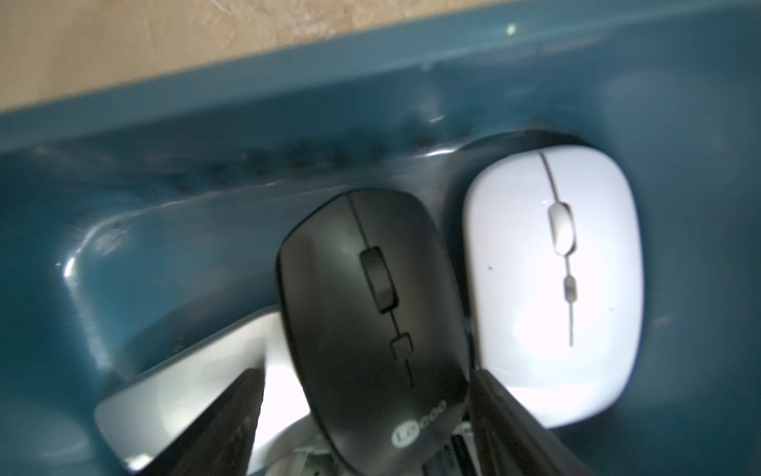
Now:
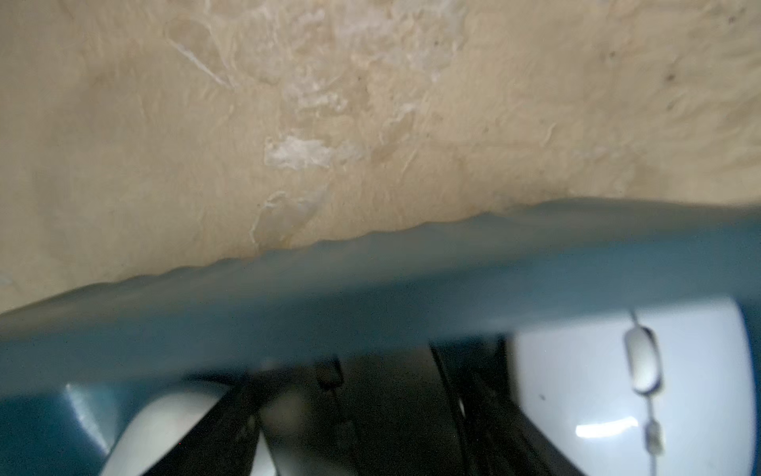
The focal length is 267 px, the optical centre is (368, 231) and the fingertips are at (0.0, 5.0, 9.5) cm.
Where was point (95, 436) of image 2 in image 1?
[97, 350]
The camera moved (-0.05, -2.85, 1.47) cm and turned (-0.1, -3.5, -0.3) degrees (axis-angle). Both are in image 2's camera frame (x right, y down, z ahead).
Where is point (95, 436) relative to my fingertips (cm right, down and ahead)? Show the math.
Same point in image 1: (97, 350)
Lens distortion: small
Without the rotation = (97, 350) rotated by (0.1, 3.5, 0.3) degrees = (128, 341)
Shift in y = 341 - 436 = -95 px
Pixels from centre = 341 - 231 = 110 px
Depth = (focal length * move down - pixels from centre * move ahead) / shift = (267 * (-2.85) - 110 * 1.47) / (-95) = (-760.95 - 161.7) / (-95) = -922.65 / (-95) = 9.7 cm
Right of the camera: about -9.9 cm
Down from the camera: about 7.1 cm
Offset = (right, down, depth) - fingertips = (-9.9, 7.1, 9.7) - (0.0, 5.0, 9.5) = (-9.9, 2.1, 0.2) cm
Between the fingers? no
